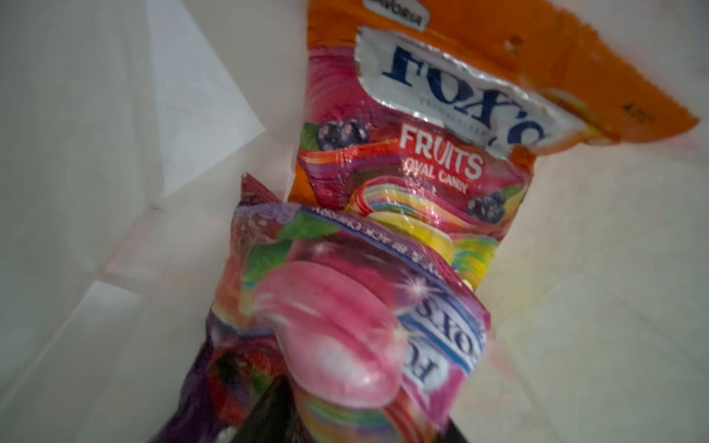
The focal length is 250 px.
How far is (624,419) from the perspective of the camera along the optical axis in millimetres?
176

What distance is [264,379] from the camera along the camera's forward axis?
7.9 centimetres

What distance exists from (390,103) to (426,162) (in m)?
0.024

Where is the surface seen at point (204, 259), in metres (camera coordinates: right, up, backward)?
(-0.077, -0.009, -0.136)

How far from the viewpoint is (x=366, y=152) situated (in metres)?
0.096

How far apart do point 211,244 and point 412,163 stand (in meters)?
0.114

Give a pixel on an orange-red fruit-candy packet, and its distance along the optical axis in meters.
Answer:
(422, 134), 0.092 meters

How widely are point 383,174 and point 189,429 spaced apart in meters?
0.104

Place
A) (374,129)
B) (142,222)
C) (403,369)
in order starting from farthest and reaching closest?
(142,222), (374,129), (403,369)

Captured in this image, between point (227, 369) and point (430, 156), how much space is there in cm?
9.9

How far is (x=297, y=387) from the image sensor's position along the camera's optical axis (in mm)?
71

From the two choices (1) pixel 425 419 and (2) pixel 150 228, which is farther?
(2) pixel 150 228

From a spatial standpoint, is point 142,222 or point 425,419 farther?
point 142,222

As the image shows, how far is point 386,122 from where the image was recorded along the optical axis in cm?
9.3

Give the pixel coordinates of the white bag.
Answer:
(115, 153)

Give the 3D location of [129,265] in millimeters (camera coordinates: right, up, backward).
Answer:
(-108, -11, -124)

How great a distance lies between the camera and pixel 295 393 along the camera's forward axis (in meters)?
0.072

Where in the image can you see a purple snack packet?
[345,287]

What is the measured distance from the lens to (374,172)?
96 mm

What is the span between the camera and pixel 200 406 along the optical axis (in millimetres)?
80
